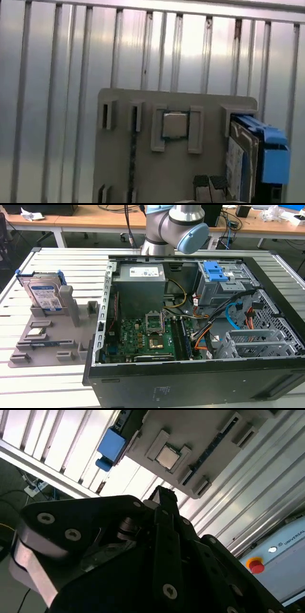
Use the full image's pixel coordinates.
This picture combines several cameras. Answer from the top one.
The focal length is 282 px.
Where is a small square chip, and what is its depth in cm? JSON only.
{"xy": [174, 126], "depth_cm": 35.7}
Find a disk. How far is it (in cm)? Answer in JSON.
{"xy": [241, 155], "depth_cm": 27.2}
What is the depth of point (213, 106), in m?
0.368
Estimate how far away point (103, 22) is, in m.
0.372
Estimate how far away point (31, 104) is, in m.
0.368
